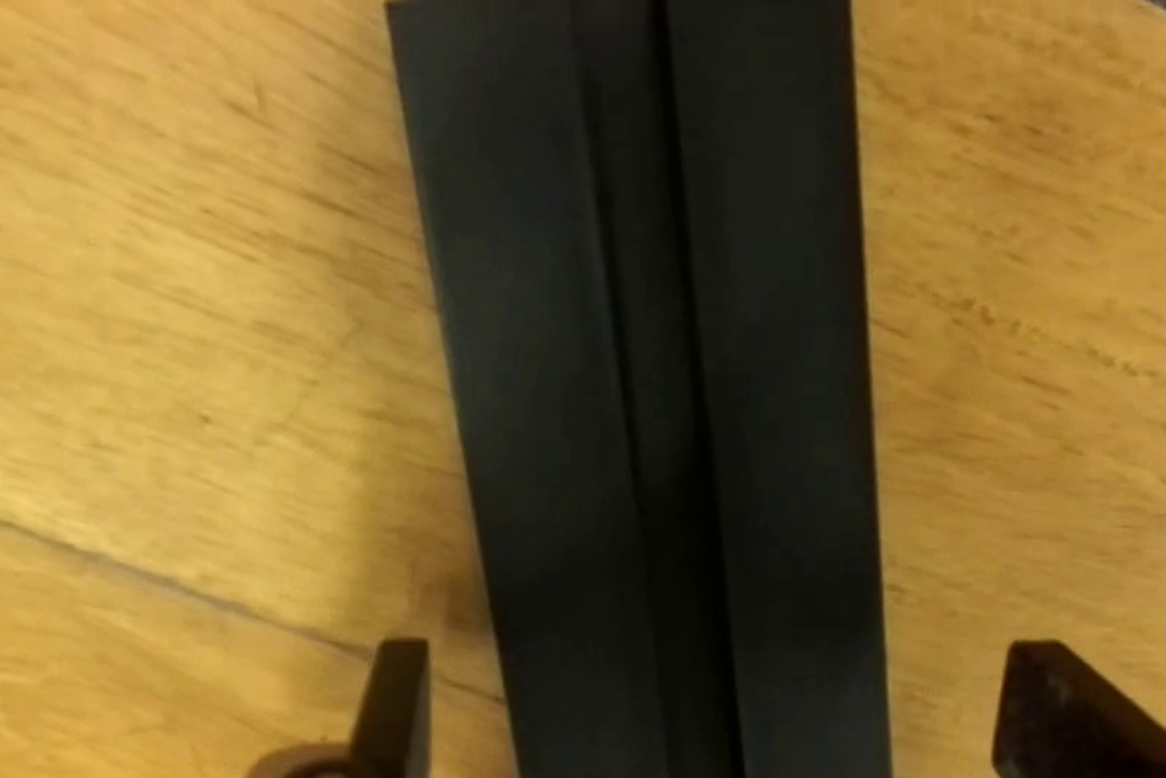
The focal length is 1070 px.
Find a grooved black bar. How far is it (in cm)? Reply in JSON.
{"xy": [762, 60], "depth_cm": 14.7}
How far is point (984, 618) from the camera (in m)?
0.19
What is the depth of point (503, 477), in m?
0.17
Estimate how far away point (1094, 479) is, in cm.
18.0
